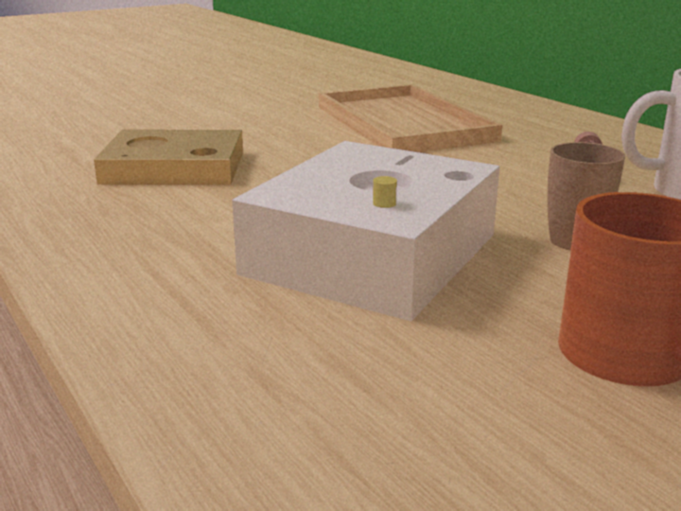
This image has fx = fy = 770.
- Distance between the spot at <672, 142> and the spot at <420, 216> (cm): 28.5 cm
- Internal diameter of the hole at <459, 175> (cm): 2.0 cm
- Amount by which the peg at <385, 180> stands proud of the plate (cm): 1.6 cm
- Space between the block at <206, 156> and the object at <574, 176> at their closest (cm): 26.4 cm
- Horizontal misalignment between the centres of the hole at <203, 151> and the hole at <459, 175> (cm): 24.8 cm
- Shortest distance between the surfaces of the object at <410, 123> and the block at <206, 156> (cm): 12.9 cm
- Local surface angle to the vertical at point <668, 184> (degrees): 0 deg
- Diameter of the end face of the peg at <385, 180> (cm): 1.5 cm
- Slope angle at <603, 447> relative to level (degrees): 0 deg
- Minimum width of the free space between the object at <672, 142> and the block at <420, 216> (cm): 15.1 cm
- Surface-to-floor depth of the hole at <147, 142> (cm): 0.3 cm
